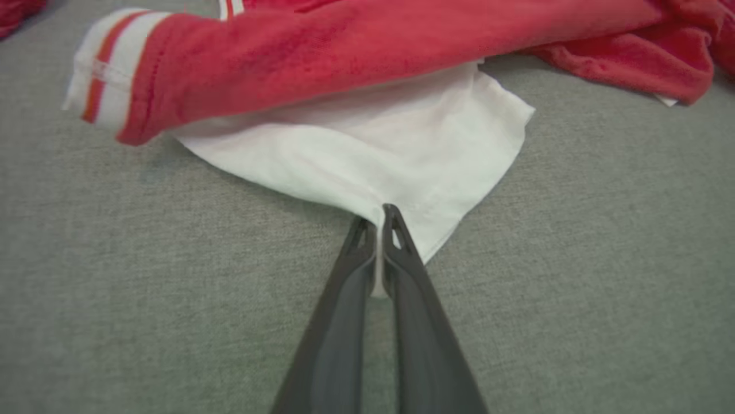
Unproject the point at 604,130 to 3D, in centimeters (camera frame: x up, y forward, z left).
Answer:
(3.7, 14.8, -12.9)

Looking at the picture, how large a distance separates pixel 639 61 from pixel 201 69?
0.239 meters

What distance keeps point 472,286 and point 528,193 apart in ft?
0.170

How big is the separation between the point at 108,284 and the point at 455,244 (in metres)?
0.125

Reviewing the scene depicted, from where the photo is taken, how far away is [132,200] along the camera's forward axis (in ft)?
0.342

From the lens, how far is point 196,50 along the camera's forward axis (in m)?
0.093

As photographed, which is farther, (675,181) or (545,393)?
(675,181)

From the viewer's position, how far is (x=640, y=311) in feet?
0.359

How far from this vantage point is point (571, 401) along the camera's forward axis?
0.095 metres

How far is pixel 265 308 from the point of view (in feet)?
0.310

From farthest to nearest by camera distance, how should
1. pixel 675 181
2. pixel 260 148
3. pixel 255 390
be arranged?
pixel 675 181 → pixel 260 148 → pixel 255 390

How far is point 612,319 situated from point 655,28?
185mm

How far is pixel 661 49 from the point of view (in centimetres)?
15.8

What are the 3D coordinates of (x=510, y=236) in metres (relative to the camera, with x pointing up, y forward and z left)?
(-0.016, 0.115, -0.060)

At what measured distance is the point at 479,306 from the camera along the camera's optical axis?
10.3 cm

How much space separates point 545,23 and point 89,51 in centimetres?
18.5

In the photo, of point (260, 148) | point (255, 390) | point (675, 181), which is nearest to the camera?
point (255, 390)

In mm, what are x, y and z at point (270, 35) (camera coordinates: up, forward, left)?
(59, 100, 35)

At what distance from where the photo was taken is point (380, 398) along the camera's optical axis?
0.289ft

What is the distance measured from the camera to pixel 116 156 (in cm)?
11.2

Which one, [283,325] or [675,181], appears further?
[675,181]

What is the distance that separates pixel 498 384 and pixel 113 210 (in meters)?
0.153
